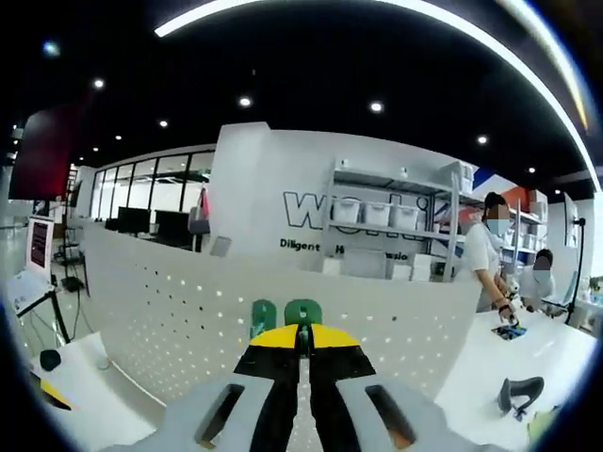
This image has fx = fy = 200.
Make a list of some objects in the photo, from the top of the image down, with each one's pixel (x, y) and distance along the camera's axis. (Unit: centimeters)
1. white box: [464, 172]; 185.3 cm
2. metal shelving rack: [341, 176]; 215.1 cm
3. white storage bin: [345, 210]; 203.8 cm
4. white storage bin: [378, 214]; 197.7 cm
5. white storage bin: [404, 217]; 191.3 cm
6. black computer monitor: [172, 225]; 309.4 cm
7. white box: [422, 260]; 198.6 cm
8. white box: [331, 266]; 202.1 cm
9. white box: [402, 272]; 204.0 cm
10. white box: [419, 273]; 198.4 cm
11. white perforated board: [179, 319]; 19.8 cm

